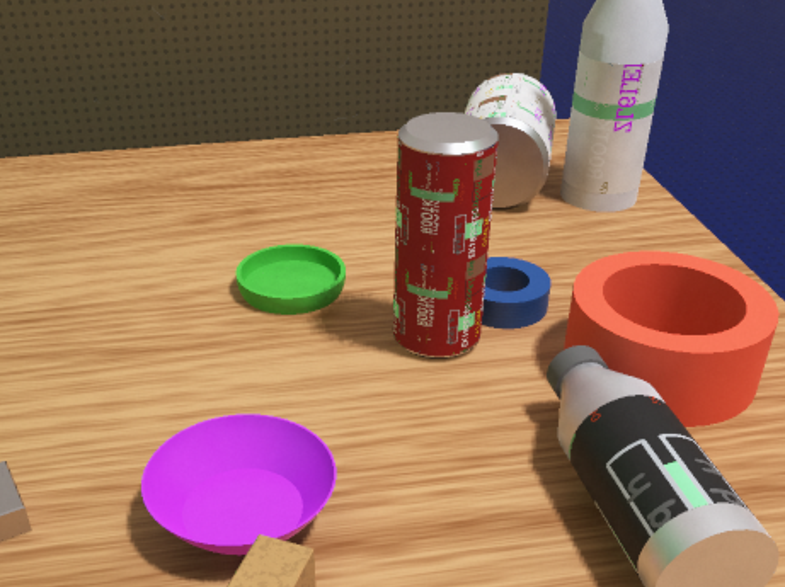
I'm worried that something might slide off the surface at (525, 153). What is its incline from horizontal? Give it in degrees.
90 degrees
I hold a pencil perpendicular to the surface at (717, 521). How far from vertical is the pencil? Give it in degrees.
5 degrees
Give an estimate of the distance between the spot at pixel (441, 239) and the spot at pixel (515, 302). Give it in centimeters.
8.9 cm
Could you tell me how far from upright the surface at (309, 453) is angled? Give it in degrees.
34 degrees
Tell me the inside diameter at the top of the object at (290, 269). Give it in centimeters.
6.6 cm
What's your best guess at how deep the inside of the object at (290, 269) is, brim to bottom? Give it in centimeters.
1.0 cm
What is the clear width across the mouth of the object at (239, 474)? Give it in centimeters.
8.8 cm
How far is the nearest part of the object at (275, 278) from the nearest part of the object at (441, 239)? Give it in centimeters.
4.7 cm
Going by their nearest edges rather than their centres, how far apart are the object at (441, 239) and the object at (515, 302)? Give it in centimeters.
0.4 cm
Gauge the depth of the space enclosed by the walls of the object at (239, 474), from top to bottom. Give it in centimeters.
2.2 cm
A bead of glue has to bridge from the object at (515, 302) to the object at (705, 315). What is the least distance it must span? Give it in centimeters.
2.5 cm
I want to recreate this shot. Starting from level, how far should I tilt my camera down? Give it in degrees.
31 degrees
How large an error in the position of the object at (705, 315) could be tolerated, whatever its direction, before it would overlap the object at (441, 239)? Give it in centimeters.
4.9 cm
